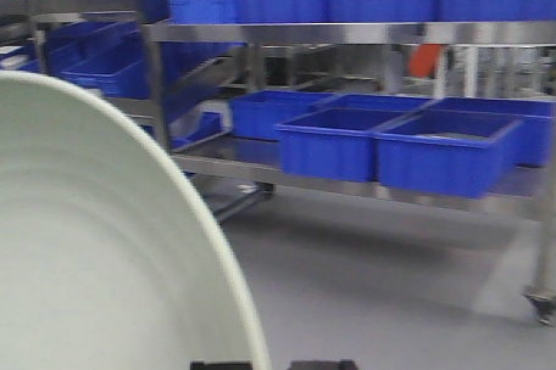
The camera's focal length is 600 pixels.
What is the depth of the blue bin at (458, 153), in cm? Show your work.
True size: about 41.9 cm
Opposite edges: (377, 147), (508, 158)
Apparent size = sqrt((508 - 377)^2 + (158 - 147)^2) = 131 px
Distance from the camera = focal length * true size / apparent size = 600 * 41.9 / 131 = 191.9 cm
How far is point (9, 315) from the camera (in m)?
0.179
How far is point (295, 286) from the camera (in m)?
2.218
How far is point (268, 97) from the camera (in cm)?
267.3
